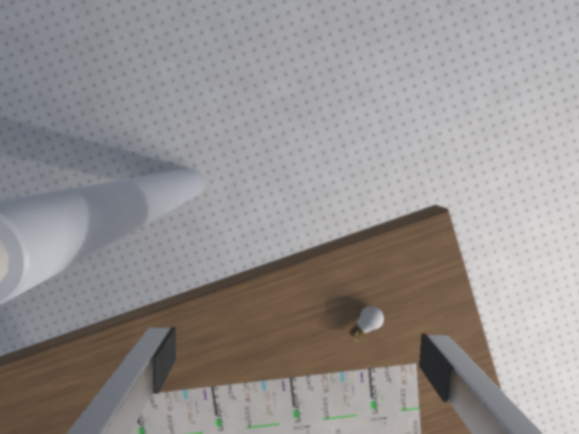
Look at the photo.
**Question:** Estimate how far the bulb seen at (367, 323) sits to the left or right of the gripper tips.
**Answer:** right by 70 millimeters

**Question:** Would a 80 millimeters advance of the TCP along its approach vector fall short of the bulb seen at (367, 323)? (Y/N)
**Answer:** Y

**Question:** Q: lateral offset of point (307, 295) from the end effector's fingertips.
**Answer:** right by 19 millimeters

